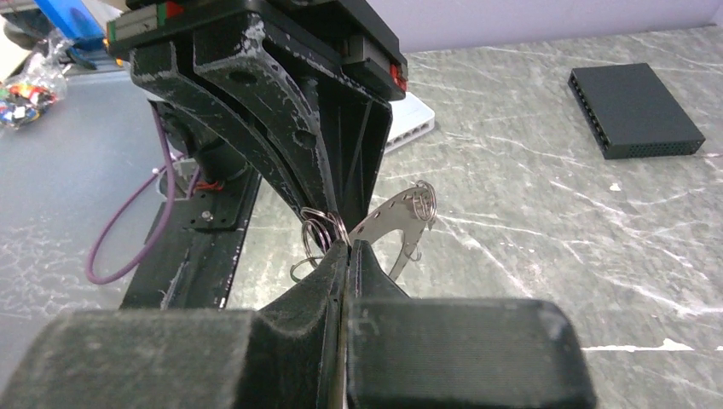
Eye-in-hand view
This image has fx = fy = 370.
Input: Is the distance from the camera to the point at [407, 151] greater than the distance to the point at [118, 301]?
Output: Yes.
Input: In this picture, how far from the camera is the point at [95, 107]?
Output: That's 66.0 cm.
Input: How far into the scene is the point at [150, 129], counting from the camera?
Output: Somewhere near 59.8 cm.
